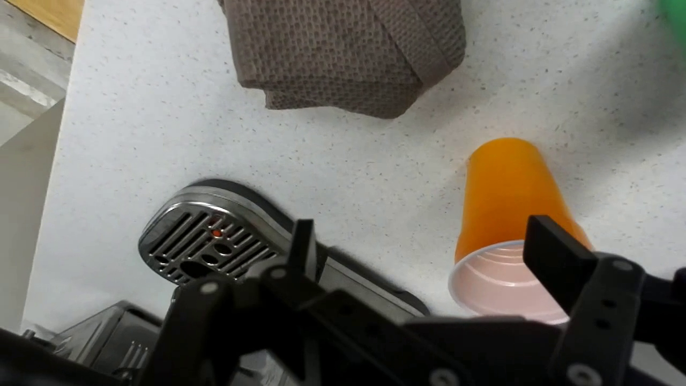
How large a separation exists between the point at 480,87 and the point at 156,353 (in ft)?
0.863

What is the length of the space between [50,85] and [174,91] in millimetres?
1471

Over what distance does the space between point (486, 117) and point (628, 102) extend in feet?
0.301

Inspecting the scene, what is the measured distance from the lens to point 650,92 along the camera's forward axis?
262mm

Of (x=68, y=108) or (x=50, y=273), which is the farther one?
(x=50, y=273)

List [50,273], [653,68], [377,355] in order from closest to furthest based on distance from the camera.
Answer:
[377,355] < [653,68] < [50,273]

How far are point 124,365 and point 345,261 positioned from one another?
39.4 centimetres

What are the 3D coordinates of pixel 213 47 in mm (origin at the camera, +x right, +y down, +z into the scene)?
(-98, -107, 291)

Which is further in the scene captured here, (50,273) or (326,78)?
(50,273)

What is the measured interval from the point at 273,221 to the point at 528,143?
0.785ft

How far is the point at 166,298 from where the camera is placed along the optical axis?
60.7 centimetres

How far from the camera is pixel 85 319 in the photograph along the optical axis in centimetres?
73.0

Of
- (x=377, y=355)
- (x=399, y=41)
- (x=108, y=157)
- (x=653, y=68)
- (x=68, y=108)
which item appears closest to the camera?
(x=377, y=355)

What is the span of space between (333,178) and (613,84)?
8.87 inches

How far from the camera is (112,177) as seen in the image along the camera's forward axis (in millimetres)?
415

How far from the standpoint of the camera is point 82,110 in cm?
34.9

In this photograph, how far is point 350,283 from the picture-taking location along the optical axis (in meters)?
0.443

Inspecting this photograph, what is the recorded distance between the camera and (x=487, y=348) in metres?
0.089

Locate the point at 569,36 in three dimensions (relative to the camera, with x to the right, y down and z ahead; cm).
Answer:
(14.1, -9.9, 24.8)

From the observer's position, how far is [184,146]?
369 millimetres

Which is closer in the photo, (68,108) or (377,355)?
(377,355)

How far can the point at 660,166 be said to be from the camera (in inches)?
11.76

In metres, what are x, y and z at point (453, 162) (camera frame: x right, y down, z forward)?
(0.091, -0.026, 0.331)
